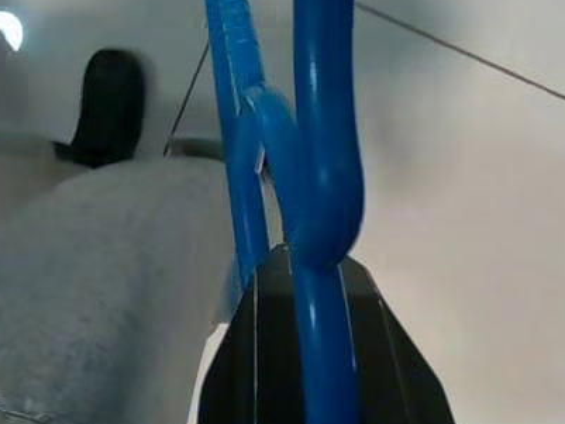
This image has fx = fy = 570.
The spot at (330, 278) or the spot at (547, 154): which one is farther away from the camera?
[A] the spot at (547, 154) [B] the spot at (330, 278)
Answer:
A
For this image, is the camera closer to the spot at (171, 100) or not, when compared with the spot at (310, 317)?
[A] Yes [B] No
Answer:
B
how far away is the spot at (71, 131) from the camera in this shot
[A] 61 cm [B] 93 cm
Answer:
A
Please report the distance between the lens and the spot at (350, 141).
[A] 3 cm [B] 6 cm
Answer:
B
